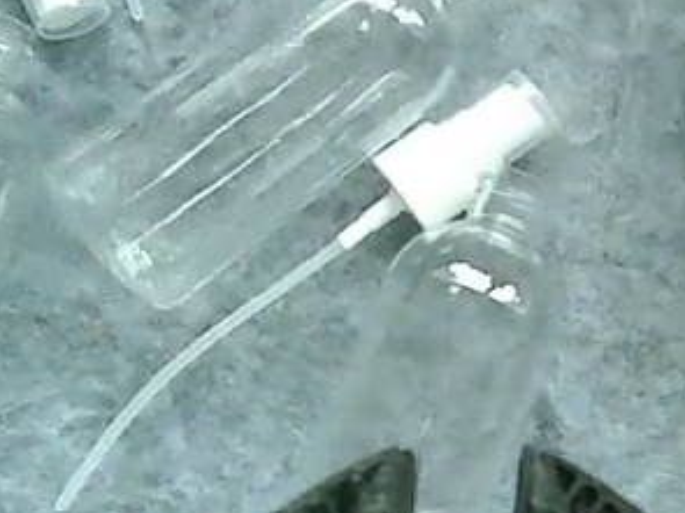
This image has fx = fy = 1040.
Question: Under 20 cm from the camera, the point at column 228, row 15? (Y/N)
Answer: N

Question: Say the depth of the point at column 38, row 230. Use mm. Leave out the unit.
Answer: 270

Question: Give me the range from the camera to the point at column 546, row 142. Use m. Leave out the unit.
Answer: 0.257

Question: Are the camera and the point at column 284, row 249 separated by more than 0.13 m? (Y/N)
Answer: Y

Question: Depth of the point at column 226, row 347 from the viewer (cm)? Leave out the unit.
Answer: 26.1

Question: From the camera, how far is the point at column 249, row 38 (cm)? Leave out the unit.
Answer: 27.0

